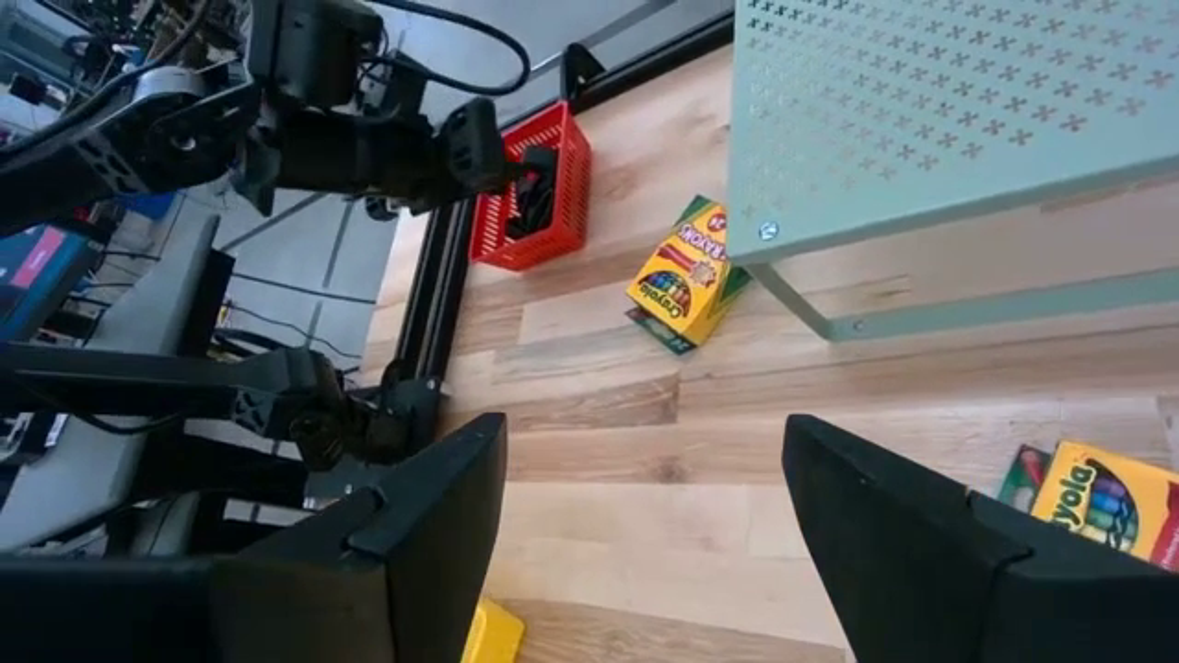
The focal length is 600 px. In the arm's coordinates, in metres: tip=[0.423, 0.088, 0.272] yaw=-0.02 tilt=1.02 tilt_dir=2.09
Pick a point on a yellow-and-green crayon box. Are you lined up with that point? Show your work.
Yellow-and-green crayon box: at (1108, 496)
Going straight down, the gripper lands at: (968, 561)
Gap right in the picture ≈ 0.064 m
Gap up in the picture ≈ 0.020 m
Picture right, in the arm's axes = (cos(yaw), sin(yaw)) = (cos(-0.02), sin(-0.02)) = (1.000, -0.020)
Picture up, in the arm's axes = (-sin(yaw), cos(yaw)) = (0.020, 1.000)
Move = gap right × picture right + gap up × picture up = 0.064 × (1.000, -0.020) + 0.020 × (0.020, 1.000) = (0.064, 0.019) m
Target = tip + move = (0.423, 0.088) + (0.064, 0.019) = (0.487, 0.107) m
Distance to move = √(0.064² + 0.019²) = 0.067 m
Lined up (within 0.02 m)? 0.067 ≥ 0.02, so no
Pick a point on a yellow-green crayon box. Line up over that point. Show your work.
Yellow-green crayon box: at (686, 286)
Going straight down, the gripper lands at: (968, 561)
Gap right in the picture ≈ -0.133 m
Gap up in the picture ≈ 0.201 m
Picture right, in the arm's axes = (cos(yaw), sin(yaw)) = (cos(-0.02), sin(-0.02)) = (1.000, -0.020)
Picture up, in the arm's axes = (-sin(yaw), cos(yaw)) = (0.020, 1.000)
Move = gap right × picture right + gap up × picture up = -0.133 × (1.000, -0.020) + 0.201 × (0.020, 1.000) = (-0.129, 0.204) m
Target = tip + move = (0.423, 0.088) + (-0.129, 0.204) = (0.294, 0.292) m
Distance to move = √((-0.129)² + 0.204²) = 0.241 m
Already lined up (within 0.02 m)? 0.241 ≥ 0.02, so no
